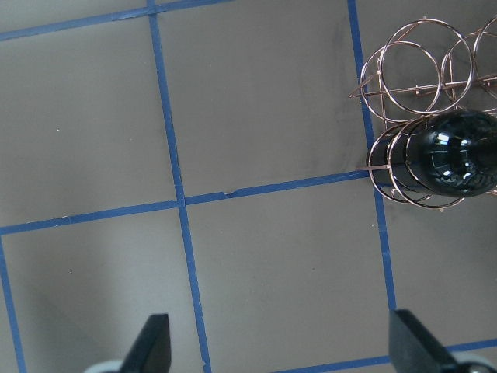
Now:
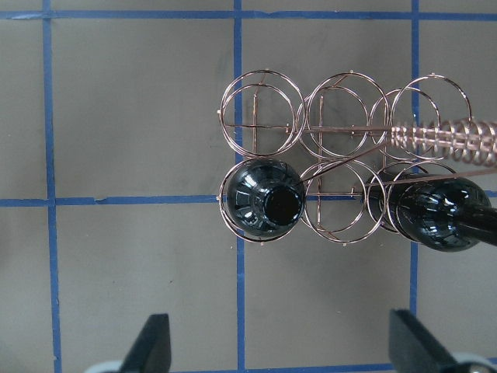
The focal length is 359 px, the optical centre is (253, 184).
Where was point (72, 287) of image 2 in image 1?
[213, 288]
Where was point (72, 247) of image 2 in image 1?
[208, 246]
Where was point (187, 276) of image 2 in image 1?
[329, 261]
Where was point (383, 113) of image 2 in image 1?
out of view
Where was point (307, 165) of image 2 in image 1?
hidden
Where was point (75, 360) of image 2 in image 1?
[225, 362]
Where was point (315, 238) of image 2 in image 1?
[461, 204]
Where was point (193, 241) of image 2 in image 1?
[331, 223]
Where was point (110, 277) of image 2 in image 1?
[250, 272]
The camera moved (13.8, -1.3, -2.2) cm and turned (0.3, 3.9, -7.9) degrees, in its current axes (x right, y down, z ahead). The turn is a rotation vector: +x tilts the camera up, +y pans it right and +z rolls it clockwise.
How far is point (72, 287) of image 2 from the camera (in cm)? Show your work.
Same point in image 1: (213, 288)
Lens distortion: small
Corrected for the turn = (213, 288) rotated by (-0.3, -3.9, 7.9) degrees = (174, 283)
Parallax in x = 174 - 72 = 102 px
Pixels from centre = 174 - 253 = -79 px
Depth = (focal length * move right - pixels from centre * move ahead) / parallax = (359 * 13.8 - (-79) * (-2.2)) / 102 = (4954.2 - 173.8) / 102 = 4780.4 / 102 = 46.9 cm
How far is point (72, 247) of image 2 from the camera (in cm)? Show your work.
Same point in image 1: (208, 246)
Lens distortion: small
Corrected for the turn = (208, 246) rotated by (-0.3, -3.9, 7.9) degrees = (175, 240)
Parallax in x = 175 - 72 = 103 px
Pixels from centre = 175 - 253 = -78 px
Depth = (focal length * move right - pixels from centre * move ahead) / parallax = (359 * 13.8 - (-78) * (-2.2)) / 103 = (4954.2 - 171.6) / 103 = 4782.6 / 103 = 46.4 cm
